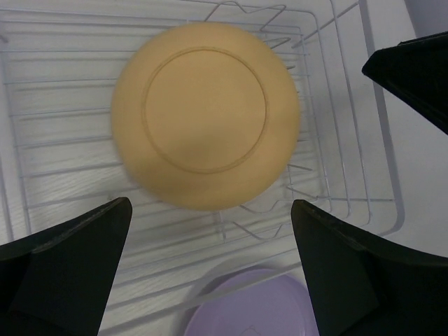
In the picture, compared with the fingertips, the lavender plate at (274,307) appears lower.
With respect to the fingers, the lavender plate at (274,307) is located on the right.
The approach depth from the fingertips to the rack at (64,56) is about 19.8 centimetres.
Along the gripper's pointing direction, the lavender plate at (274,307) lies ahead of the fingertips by 0.9 centimetres.
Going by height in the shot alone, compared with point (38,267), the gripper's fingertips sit higher.
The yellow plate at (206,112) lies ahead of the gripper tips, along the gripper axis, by 12.1 centimetres.
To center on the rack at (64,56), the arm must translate left.
